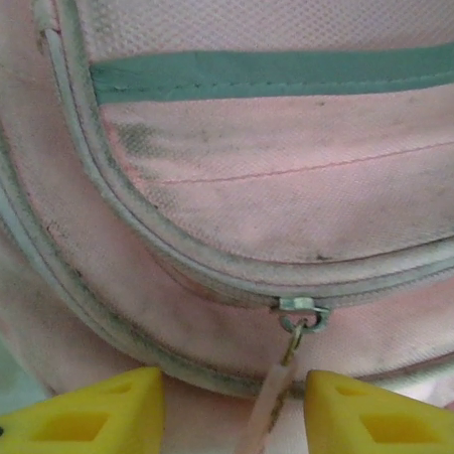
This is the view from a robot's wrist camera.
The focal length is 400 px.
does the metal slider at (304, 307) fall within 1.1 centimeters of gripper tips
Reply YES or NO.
NO
